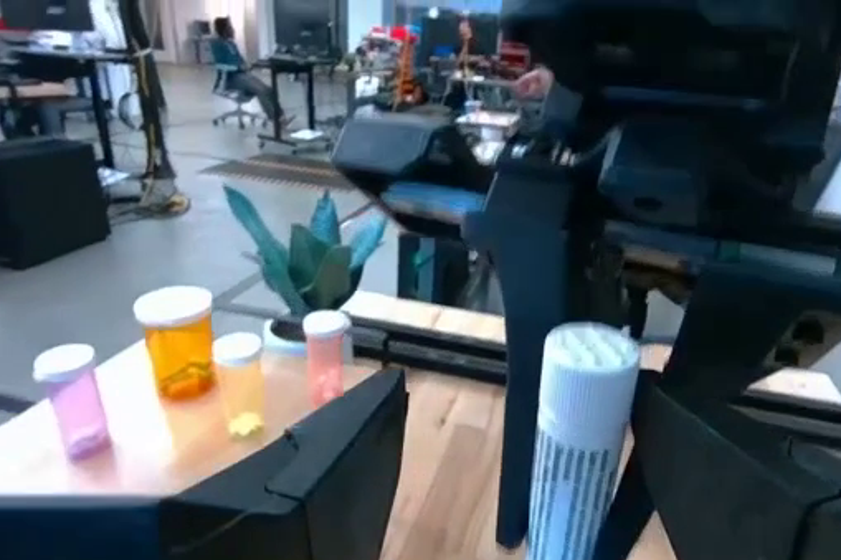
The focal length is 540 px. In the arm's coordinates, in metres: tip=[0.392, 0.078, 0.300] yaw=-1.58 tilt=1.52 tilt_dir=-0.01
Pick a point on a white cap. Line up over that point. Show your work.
White cap: pixel (172, 306)
Spot straight below the gripper: (528, 394)
Gap right in the picture: about -0.207 m
Gap up in the picture: about 0.229 m
Picture right, in the arm's axes = (cos(yaw), sin(yaw)) = (cos(-1.58), sin(-1.58)) = (-0.009, -1.000)
Picture up, in the arm's axes = (-sin(yaw), cos(yaw)) = (1.000, -0.009)
Move = gap right * picture right + gap up * picture up = -0.207 * (-0.009, -1.000) + 0.229 * (1.000, -0.009) = (0.231, 0.205) m
New position = tip + move = (0.392, 0.078) + (0.231, 0.205) = (0.623, 0.283) m
Length of the move = sqrt(0.231^2 + 0.205^2) = 0.309 m
Lined up before the move (within 0.02 m)? 0.309 >= 0.02, so no
